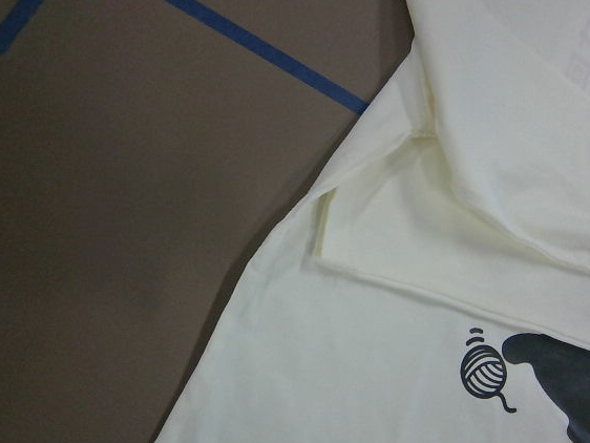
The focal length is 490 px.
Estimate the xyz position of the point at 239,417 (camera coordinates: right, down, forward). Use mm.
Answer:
(-28, 99, 247)

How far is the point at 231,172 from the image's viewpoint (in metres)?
0.268

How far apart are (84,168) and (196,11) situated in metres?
0.109

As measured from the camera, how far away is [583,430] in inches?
11.73

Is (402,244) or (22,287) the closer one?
(22,287)

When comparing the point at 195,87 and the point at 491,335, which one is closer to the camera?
the point at 195,87

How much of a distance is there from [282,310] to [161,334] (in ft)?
0.207

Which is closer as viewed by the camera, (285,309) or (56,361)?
(56,361)

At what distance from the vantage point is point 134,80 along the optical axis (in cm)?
26.3

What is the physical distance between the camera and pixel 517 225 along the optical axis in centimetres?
30.8

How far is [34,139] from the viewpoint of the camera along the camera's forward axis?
0.245 m

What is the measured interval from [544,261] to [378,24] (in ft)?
0.608

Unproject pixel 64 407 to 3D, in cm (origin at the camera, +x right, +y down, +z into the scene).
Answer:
(-10.7, 8.7, 22.9)

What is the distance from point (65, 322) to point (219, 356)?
7.5 centimetres

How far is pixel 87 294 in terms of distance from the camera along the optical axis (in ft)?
0.785

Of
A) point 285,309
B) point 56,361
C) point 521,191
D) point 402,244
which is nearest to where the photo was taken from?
point 56,361

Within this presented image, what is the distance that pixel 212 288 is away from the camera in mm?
255

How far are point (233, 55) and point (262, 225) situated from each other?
9.9 cm

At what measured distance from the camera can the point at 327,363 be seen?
0.263 meters

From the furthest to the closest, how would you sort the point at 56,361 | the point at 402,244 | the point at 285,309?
the point at 402,244, the point at 285,309, the point at 56,361

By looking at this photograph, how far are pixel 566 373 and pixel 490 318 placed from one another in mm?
64

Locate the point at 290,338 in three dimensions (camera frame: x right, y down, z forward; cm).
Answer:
(-0.2, 6.3, 26.1)

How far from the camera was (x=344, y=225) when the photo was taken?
278mm
